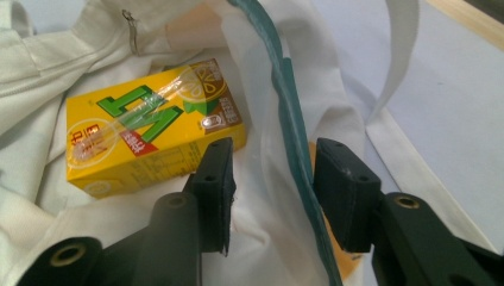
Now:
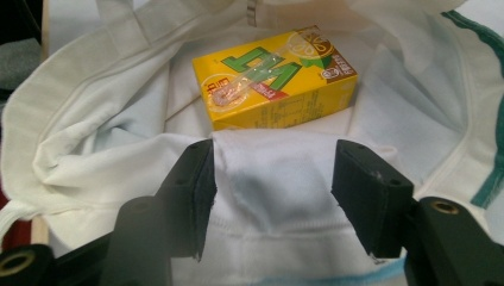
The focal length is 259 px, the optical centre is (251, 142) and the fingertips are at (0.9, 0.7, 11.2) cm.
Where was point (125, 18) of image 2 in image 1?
[11, 42]
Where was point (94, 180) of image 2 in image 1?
out of view
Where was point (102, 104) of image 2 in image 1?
out of view
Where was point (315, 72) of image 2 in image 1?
[195, 119]
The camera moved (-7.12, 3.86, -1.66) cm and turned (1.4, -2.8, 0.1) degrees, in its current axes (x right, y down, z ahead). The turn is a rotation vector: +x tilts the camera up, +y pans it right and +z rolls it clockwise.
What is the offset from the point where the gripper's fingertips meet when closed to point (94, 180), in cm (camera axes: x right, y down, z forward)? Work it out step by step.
Match in image 1: out of view, so can't triangulate
Depth ≈ 15.8 cm
Right of the camera = (x - centre x) · depth / focal length = (94 - 251) · 15.8 / 259 = -9.6 cm
Down from the camera = (y - centre y) · depth / focal length = (180 - 142) · 15.8 / 259 = 2.3 cm
Offset = (right, down, depth) - fingertips = (-9.6, 2.3, 15.8) - (0.9, 0.7, 11.2) = (-10.5, 1.6, 4.6) cm
Would closing now pinch that exact spot? no
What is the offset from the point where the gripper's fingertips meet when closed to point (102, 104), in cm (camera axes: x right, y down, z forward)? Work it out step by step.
Match in image 1: out of view, so can't triangulate
Depth ≈ 20.1 cm
Right of the camera = (x - centre x) · depth / focal length = (102 - 251) · 20.1 / 259 = -11.6 cm
Down from the camera = (y - centre y) · depth / focal length = (104 - 142) · 20.1 / 259 = -2.9 cm
Offset = (right, down, depth) - fingertips = (-11.6, -2.9, 20.1) - (0.9, 0.7, 11.2) = (-12.5, -3.6, 8.9) cm
Would closing now pinch that exact spot? no
